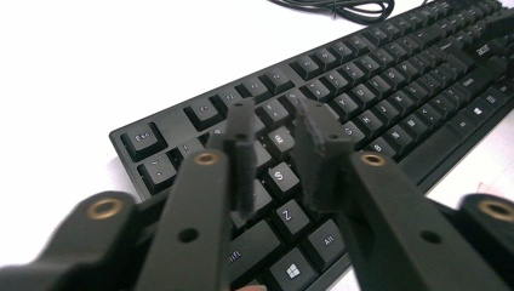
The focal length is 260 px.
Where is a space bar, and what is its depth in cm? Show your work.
Pixel: (427, 157)
Endpoints: (421, 144), (439, 164)
Apparent size = sqrt((439 - 421)^2 + (164 - 144)^2) = 27 px
Real size ≈ 1.6 cm
Distance = focal length * real size / apparent size = 260 * 1.6 / 27 = 15.4 cm
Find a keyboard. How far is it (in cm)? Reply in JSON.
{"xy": [416, 96], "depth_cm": 19.2}
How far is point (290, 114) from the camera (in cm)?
16.8
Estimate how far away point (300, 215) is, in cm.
13.2
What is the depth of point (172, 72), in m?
0.194
